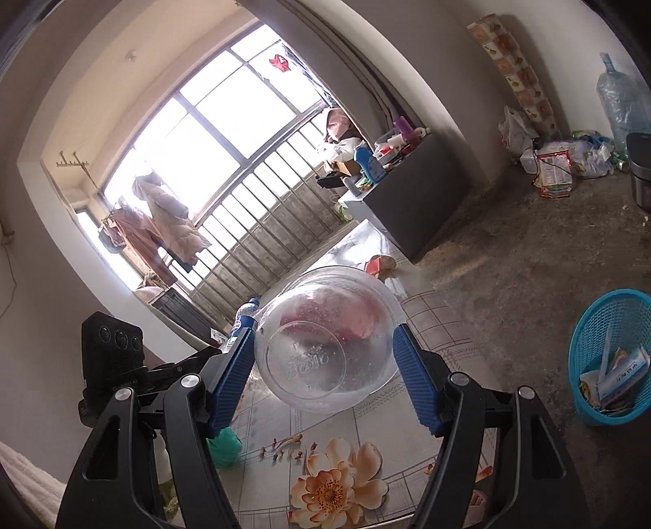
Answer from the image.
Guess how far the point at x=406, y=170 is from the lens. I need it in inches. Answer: Around 42.6 inches.
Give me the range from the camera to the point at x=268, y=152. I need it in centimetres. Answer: The point at x=268, y=152 sits about 221.3 centimetres away.
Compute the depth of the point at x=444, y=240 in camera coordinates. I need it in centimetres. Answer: Roughly 111.9 centimetres.
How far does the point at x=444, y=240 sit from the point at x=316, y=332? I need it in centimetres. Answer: I'd say 119.7 centimetres.
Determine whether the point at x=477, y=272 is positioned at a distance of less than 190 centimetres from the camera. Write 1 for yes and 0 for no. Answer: 1
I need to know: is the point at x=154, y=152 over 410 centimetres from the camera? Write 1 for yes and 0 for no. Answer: 0
